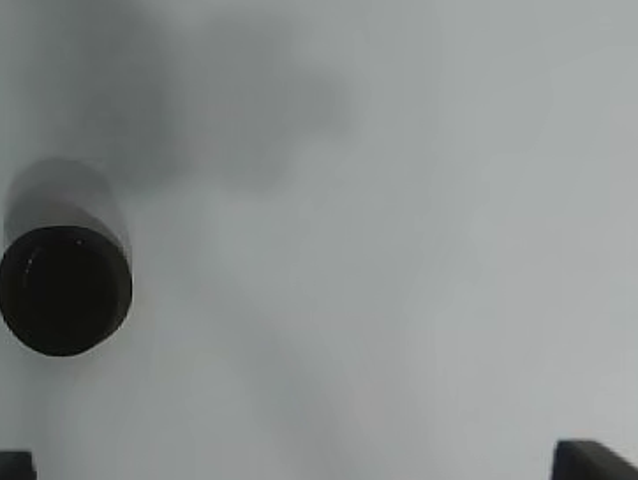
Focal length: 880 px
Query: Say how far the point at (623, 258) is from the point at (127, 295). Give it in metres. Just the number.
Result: 0.191
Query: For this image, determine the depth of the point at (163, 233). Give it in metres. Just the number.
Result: 0.355
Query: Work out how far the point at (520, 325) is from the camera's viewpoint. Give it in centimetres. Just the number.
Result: 34.5
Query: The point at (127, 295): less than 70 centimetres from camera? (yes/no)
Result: Yes
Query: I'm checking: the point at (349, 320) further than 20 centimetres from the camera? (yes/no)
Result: Yes
